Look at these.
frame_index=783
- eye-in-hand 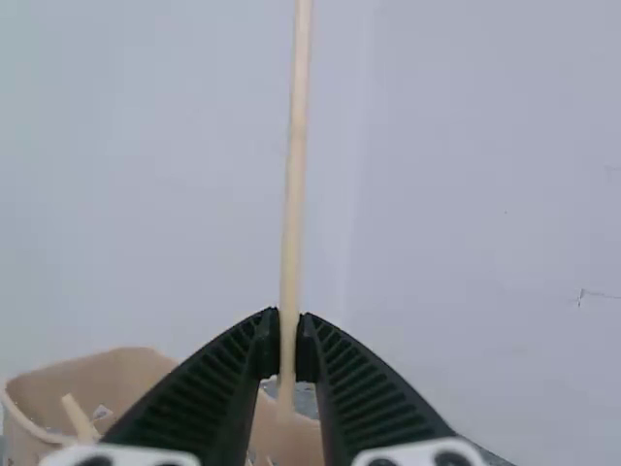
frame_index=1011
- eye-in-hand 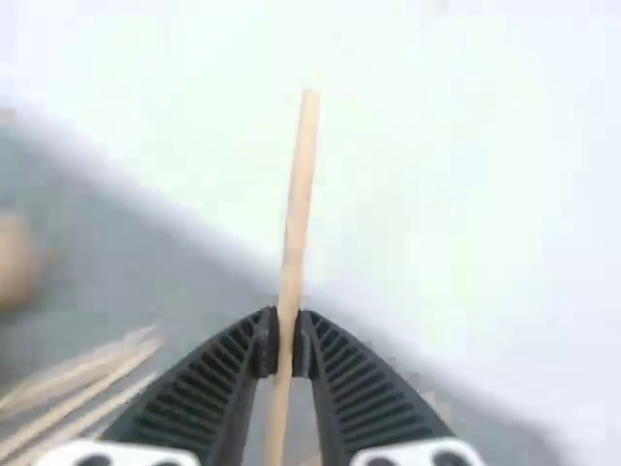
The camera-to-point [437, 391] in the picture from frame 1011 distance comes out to 0.602 meters.
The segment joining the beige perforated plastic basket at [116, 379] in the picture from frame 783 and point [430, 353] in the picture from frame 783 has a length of 0.405 meters.
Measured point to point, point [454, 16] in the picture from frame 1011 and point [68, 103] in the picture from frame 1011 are 0.480 meters apart.
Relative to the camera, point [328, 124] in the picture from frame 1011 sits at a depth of 0.516 meters.
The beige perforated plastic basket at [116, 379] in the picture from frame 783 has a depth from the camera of 0.235 meters.
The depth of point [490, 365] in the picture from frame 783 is 0.487 meters.
